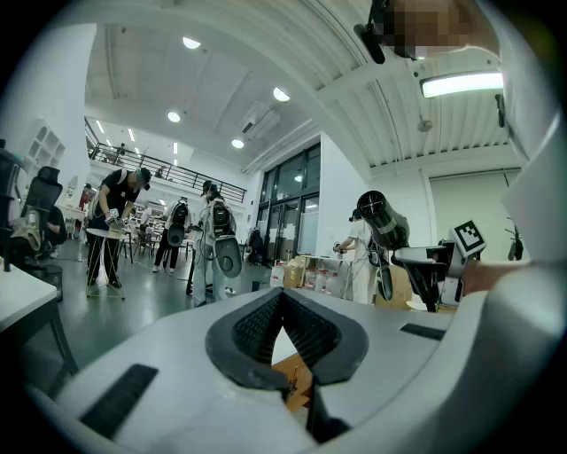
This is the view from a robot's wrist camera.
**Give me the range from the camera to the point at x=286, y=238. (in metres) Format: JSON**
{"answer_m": 4.71}

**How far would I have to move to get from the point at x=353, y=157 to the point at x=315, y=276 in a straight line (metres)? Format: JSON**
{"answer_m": 2.32}

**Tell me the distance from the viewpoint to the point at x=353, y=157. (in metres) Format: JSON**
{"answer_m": 1.99}

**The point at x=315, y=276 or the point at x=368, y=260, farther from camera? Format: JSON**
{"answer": "point at x=315, y=276"}

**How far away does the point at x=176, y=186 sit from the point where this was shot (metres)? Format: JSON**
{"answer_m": 5.06}

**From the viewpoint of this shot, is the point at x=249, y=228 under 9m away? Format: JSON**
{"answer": true}

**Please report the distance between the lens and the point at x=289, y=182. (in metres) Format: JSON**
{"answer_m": 5.48}

